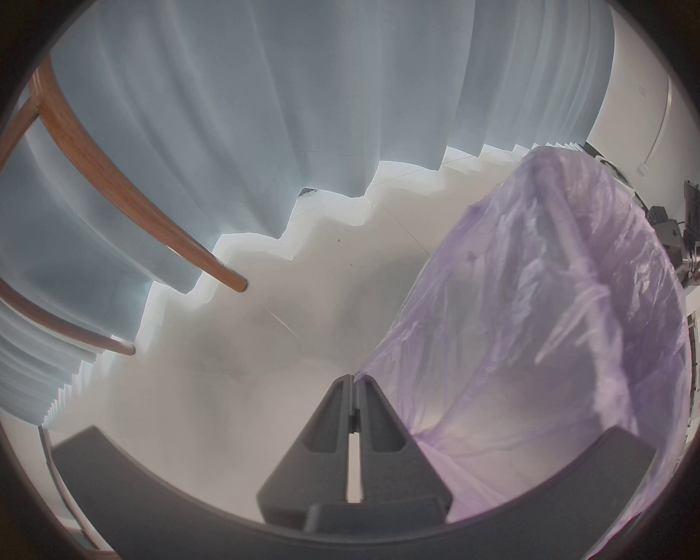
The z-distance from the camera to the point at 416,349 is 0.208 meters.
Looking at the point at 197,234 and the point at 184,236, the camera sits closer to the point at 184,236.
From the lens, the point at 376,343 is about 0.256 meters away.
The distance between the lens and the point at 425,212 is 0.362 meters.
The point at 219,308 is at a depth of 0.302 meters.
